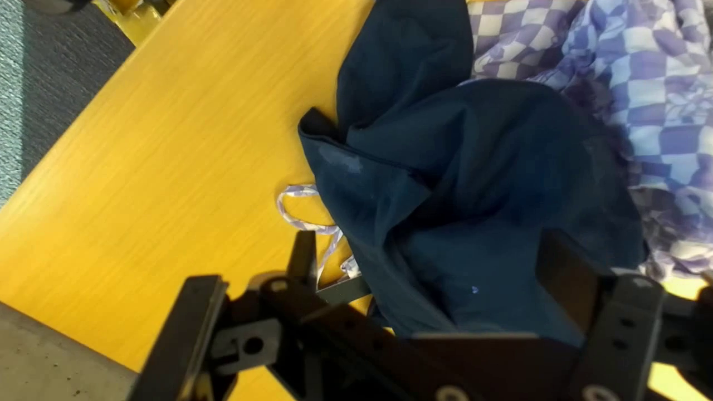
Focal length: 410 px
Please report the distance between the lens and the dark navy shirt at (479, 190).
0.252 m
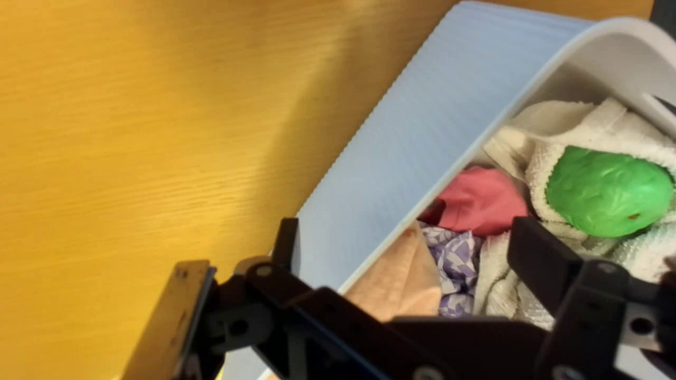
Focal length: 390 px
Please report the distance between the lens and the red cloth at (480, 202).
0.324 m
